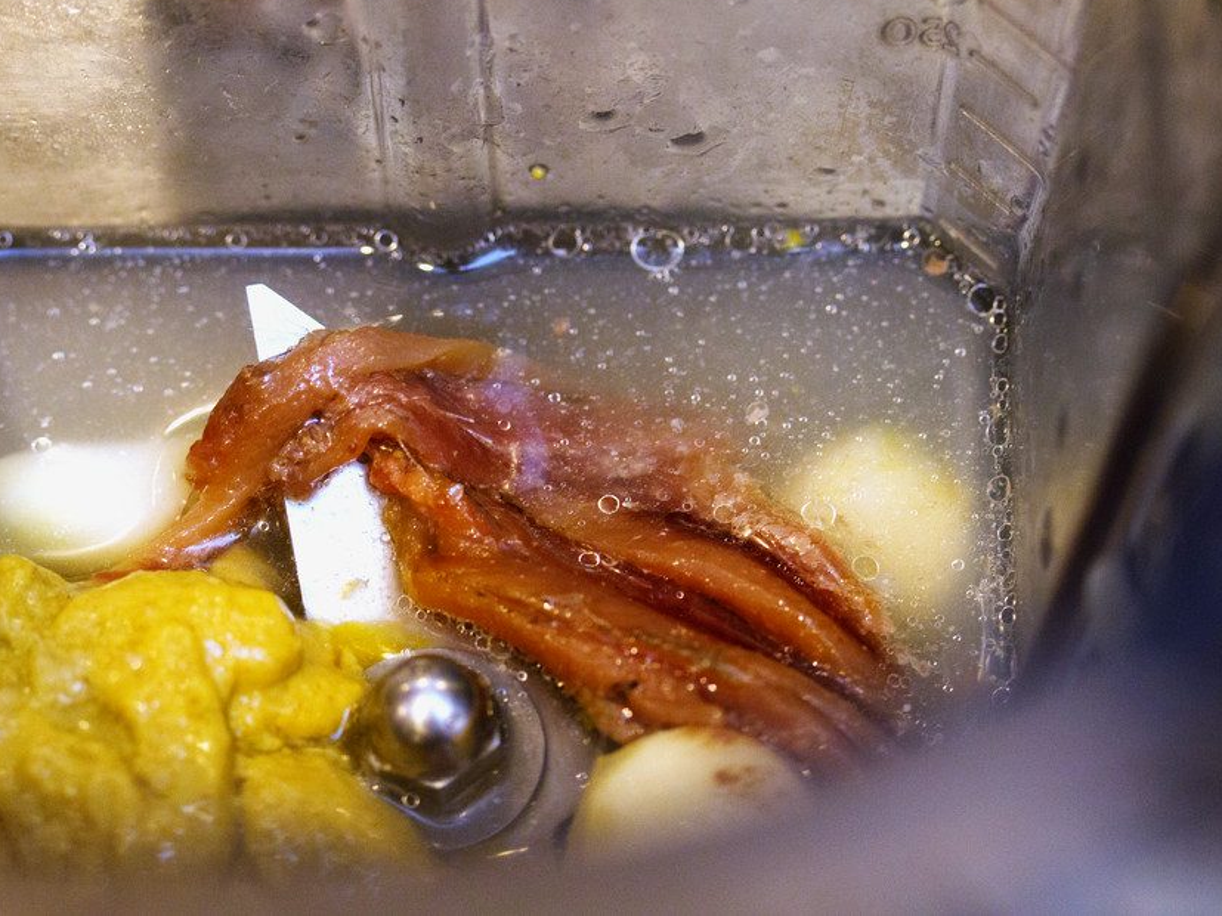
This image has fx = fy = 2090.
I'd like to know the width of the brown anchovy strip.
Options: 5.4 centimeters | 2.7 centimeters
2.7 centimeters
I want to know how far the yellow mustard paste is from the camera.
Options: 26.9 centimeters | 39.8 centimeters | 58.7 centimeters | 18.3 centimeters
18.3 centimeters
Report the longest visible dimension of the brown anchovy strip.
Options: 7.4 centimeters | 4.4 centimeters | 12.4 centimeters
7.4 centimeters
Which is closer: the white chunk of food at (681, 791), the brown anchovy strip?
Options: the brown anchovy strip | the white chunk of food
the white chunk of food
